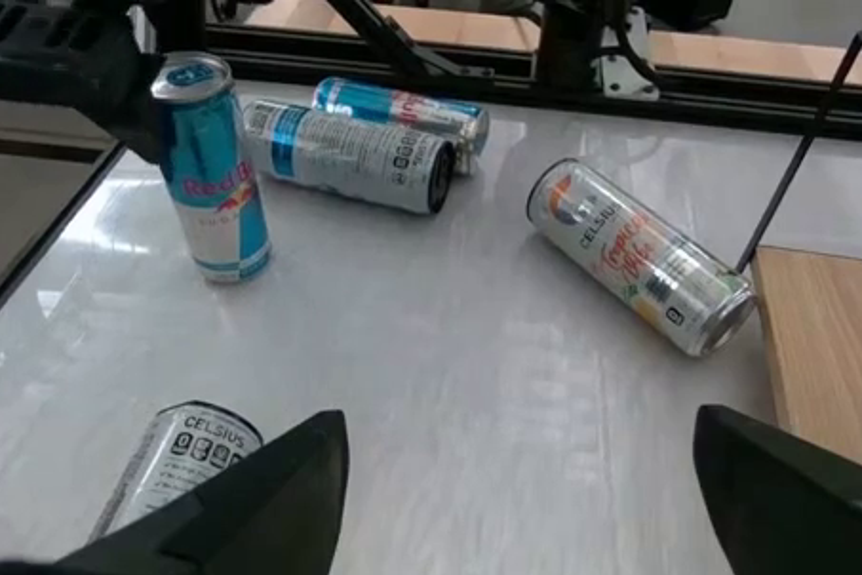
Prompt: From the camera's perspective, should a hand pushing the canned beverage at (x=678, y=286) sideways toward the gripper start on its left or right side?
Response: Right.

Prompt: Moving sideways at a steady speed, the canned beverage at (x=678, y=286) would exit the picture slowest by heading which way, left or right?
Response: Left.

